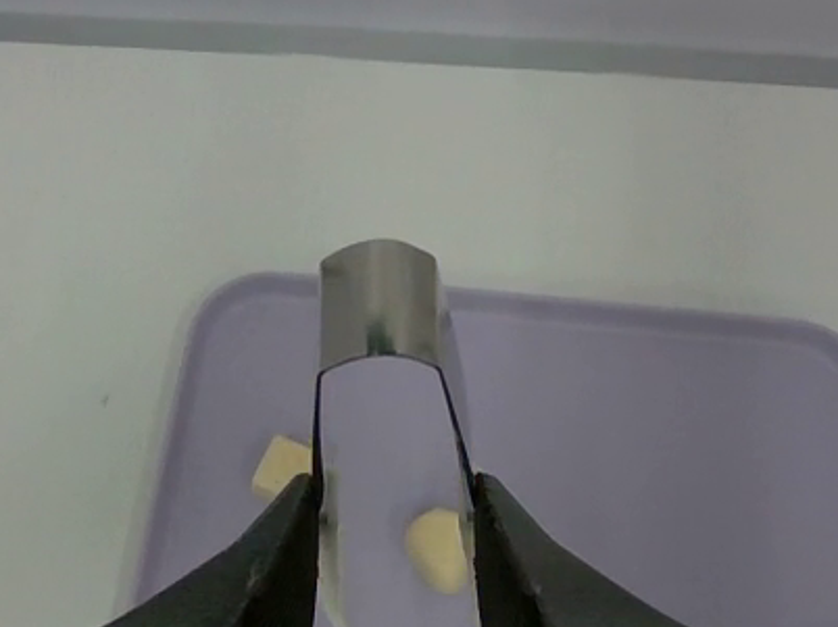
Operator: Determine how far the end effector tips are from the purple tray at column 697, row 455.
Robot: 24 centimeters.
